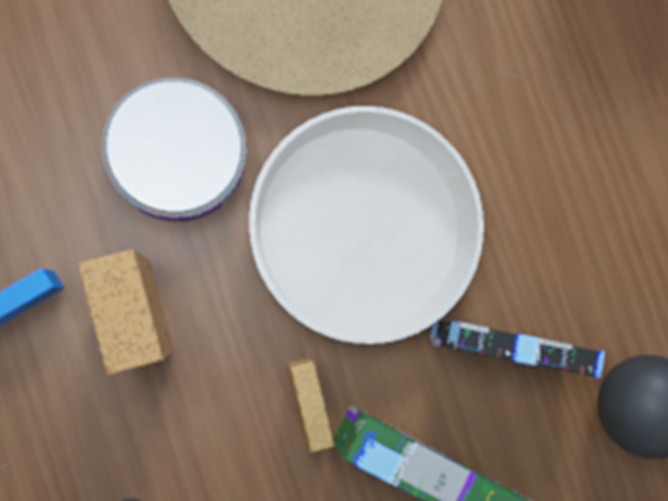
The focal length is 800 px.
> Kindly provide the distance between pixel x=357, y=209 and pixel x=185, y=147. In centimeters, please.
Around 11.7cm
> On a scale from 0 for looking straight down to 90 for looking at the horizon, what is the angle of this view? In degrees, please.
Around 9°
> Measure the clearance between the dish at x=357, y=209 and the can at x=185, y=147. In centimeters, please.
Around 1.1cm
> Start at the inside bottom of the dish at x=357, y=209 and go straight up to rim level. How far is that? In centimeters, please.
Around 2.8cm
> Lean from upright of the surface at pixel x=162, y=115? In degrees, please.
Around 90°
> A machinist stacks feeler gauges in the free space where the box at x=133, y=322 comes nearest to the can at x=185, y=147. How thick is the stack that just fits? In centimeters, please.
Around 2.6cm
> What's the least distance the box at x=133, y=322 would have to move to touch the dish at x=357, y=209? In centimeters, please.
Around 6.2cm
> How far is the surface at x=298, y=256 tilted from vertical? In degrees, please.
Around 90°
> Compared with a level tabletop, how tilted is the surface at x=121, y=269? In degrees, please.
Around 0°
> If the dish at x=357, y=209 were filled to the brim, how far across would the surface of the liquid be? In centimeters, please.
Around 14.1cm
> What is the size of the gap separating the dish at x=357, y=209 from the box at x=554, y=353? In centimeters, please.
Around 0.5cm
